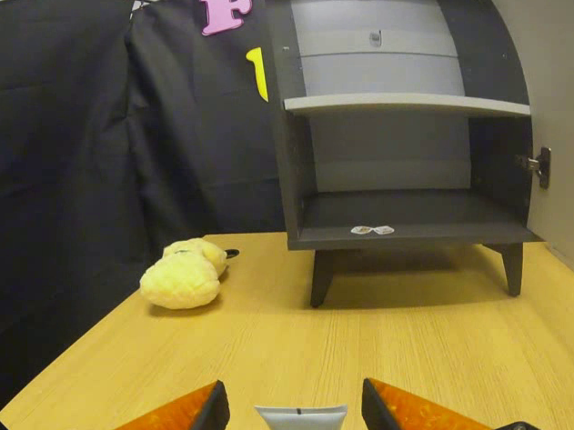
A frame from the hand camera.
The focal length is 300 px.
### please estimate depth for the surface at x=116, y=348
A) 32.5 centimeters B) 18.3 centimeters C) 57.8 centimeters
A

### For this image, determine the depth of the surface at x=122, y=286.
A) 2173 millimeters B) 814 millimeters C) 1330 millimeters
B

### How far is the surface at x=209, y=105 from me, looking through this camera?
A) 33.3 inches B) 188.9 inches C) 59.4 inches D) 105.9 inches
A

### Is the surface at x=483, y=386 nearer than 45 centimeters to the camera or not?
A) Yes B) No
A

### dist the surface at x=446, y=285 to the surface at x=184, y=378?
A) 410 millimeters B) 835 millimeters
A

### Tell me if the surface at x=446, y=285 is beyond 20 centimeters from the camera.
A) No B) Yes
B

